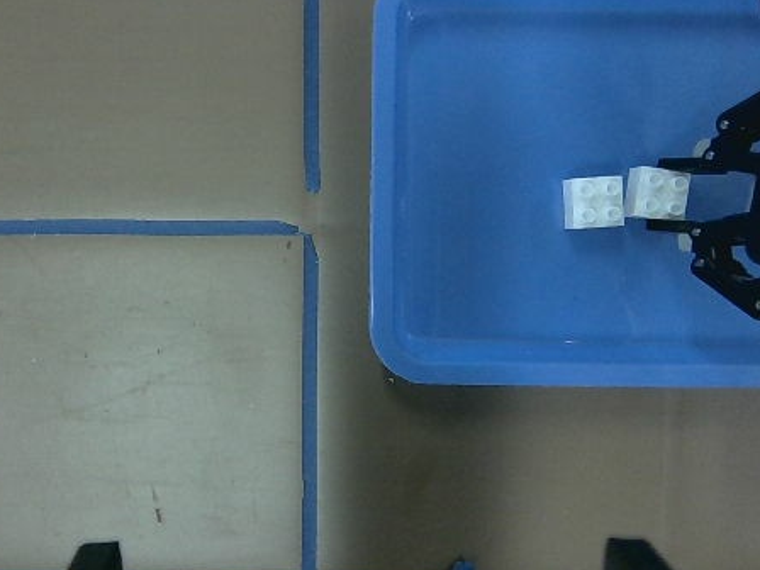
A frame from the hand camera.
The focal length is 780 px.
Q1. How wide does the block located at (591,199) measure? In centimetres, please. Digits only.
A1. 3.6

